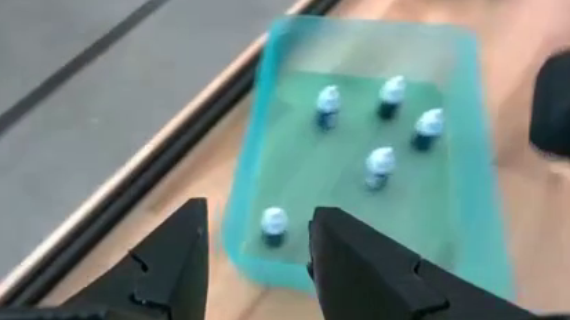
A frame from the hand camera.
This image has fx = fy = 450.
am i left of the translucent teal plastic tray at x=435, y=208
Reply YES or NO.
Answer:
YES
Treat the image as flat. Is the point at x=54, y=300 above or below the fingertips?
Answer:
below
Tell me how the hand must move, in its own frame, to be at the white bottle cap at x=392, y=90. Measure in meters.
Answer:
0.144 meters right, 0.039 meters down, 0.304 meters forward
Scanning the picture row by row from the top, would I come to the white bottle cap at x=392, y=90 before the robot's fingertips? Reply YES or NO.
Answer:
YES
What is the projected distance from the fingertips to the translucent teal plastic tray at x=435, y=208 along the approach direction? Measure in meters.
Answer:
0.239 meters
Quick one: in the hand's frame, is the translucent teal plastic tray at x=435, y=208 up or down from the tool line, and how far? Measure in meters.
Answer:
0.126 meters down
